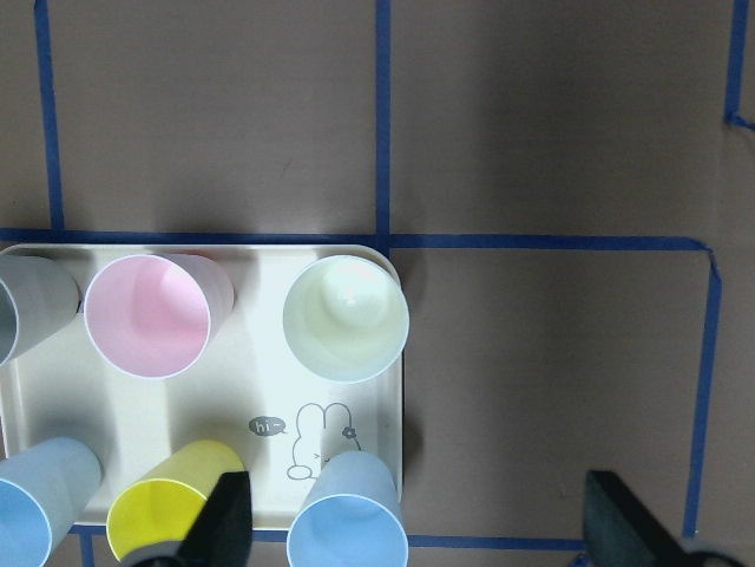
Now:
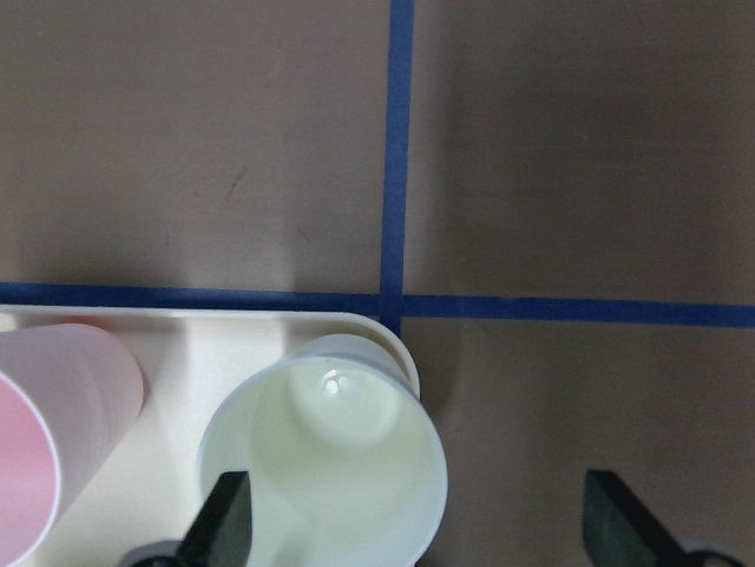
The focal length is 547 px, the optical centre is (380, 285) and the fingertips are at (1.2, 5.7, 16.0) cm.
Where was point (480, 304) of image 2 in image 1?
[438, 238]
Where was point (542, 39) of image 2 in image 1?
[473, 74]
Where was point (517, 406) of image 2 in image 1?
[463, 302]
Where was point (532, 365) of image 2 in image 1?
[472, 276]
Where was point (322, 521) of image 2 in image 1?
[345, 357]
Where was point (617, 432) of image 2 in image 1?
[527, 317]
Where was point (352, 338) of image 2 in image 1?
[358, 258]
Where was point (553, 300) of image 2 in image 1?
[483, 235]
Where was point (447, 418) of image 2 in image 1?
[420, 310]
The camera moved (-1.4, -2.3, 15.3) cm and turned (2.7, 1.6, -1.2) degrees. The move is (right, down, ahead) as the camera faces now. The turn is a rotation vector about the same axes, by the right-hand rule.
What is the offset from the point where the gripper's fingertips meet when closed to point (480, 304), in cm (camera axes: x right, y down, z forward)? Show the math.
Same point in image 1: (438, 238)
Lens distortion: small
With the camera's turn undone = (438, 238) rotated by (-2.7, -1.6, 1.2) degrees = (423, 265)
Disparity in x = 423 - 480 = -57 px
Pixels from centre = 423 - 380 = 43 px
Depth = (focal length · move right - pixels from centre · move ahead) / disparity = (547 · (-1.4) - 43 · 15.3) / (-57) = (-765.8 - 657.9) / (-57) = -1423.7 / (-57) = 25.0 cm
Right of the camera = (x - centre x) · depth / focal length = (480 - 380) · 25.0 / 547 = 4.6 cm
Down from the camera = (y - centre y) · depth / focal length = (304 - 285) · 25.0 / 547 = 0.9 cm
Offset = (right, down, depth) - fingertips = (4.6, 0.9, 25.0) - (1.2, 5.7, 16.0) = (3.4, -4.8, 9.0) cm
Between the fingers? no
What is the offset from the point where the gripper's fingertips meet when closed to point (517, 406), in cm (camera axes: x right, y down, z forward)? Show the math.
Same point in image 1: (463, 302)
Lens distortion: small
With the camera's turn undone = (463, 302) rotated by (-2.7, -1.6, 1.2) degrees = (447, 329)
Disparity in y = 329 - 406 = -77 px
Pixels from centre = 329 - 285 = 44 px
Depth = (focal length · move down - pixels from centre · move ahead) / disparity = (547 · (-2.3) - 44 · 15.3) / (-77) = (-1258.1 - 673.2) / (-77) = -1931.3 / (-77) = 25.1 cm
Right of the camera = (x - centre x) · depth / focal length = (517 - 380) · 25.1 / 547 = 6.3 cm
Down from the camera = (y - centre y) · depth / focal length = (406 - 285) · 25.1 / 547 = 5.6 cm
Offset = (right, down, depth) - fingertips = (6.3, 5.6, 25.1) - (1.2, 5.7, 16.0) = (5.1, -0.1, 9.1) cm
Between the fingers? no
